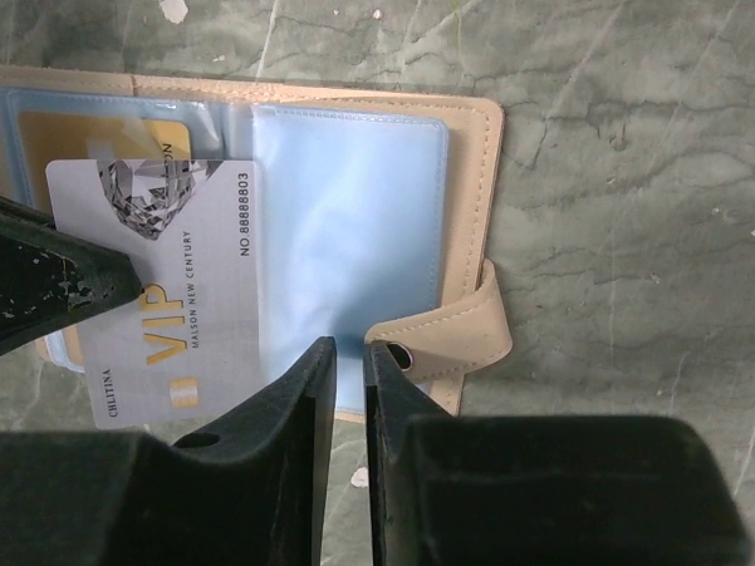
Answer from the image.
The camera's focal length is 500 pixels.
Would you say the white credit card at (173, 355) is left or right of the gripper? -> left
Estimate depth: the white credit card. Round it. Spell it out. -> sixteen centimetres
